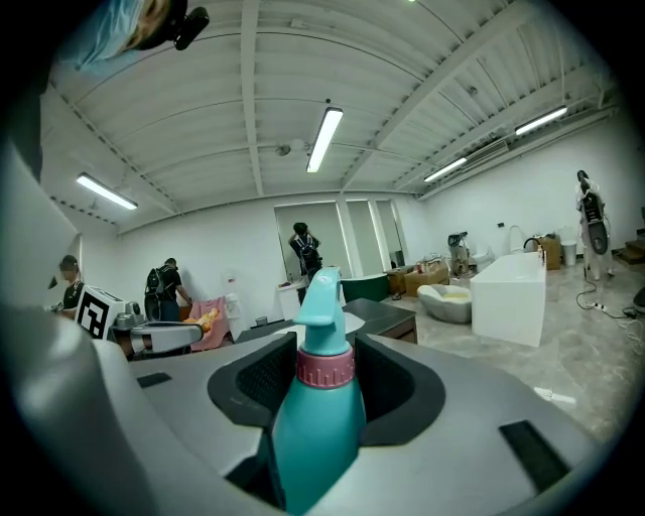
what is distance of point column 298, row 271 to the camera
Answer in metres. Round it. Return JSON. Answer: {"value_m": 3.3}
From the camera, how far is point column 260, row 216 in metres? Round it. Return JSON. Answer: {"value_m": 3.1}
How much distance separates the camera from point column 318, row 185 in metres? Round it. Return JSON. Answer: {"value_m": 3.4}
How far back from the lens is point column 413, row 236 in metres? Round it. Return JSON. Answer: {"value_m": 4.3}
